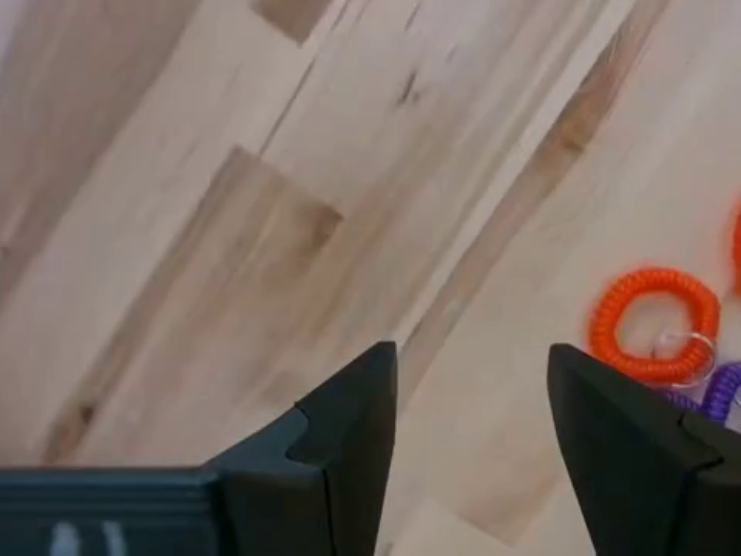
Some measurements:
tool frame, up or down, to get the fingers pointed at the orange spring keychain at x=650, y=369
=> Down.
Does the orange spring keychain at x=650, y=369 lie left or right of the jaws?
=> Right.
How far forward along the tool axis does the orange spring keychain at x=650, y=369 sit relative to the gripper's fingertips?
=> Roughly 87 mm.
